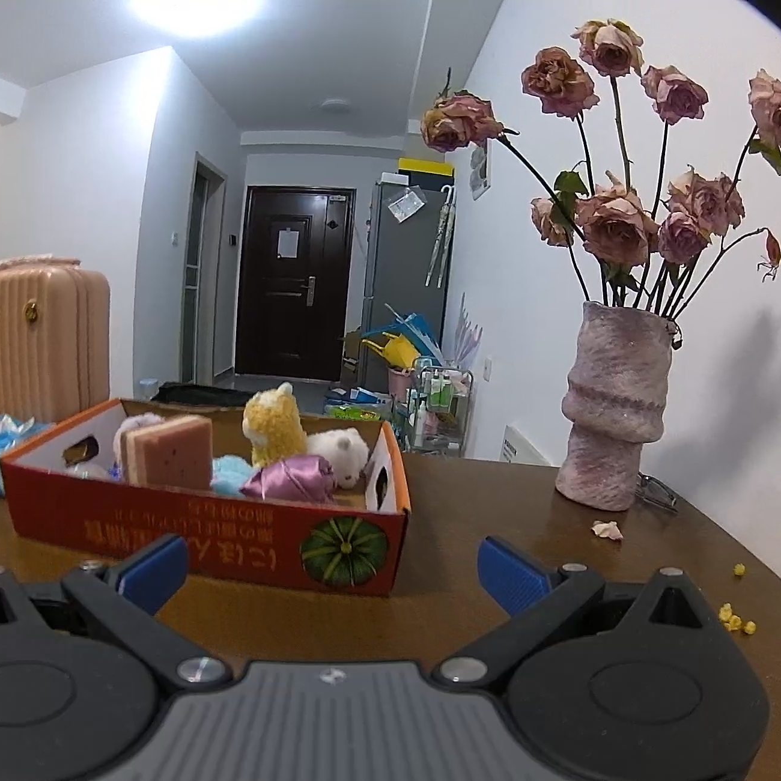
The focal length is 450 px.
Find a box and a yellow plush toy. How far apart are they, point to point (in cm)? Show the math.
Box: at (268, 543), depth: about 29.5 cm
Yellow plush toy: at (271, 416), depth: about 42.4 cm
Offset across the image: about 9.3 cm
Depth offset = 42.4 - 29.5 = 12.9 cm
Straight-line distance = sqrt(offset across the image^2 + depth offset^2) = sqrt(9.3^2 + 12.9^2) = 15.9 cm
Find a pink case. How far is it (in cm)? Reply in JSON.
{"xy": [18, 334], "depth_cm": 46.4}
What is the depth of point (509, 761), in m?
0.04
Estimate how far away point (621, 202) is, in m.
0.27
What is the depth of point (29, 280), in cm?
44.4
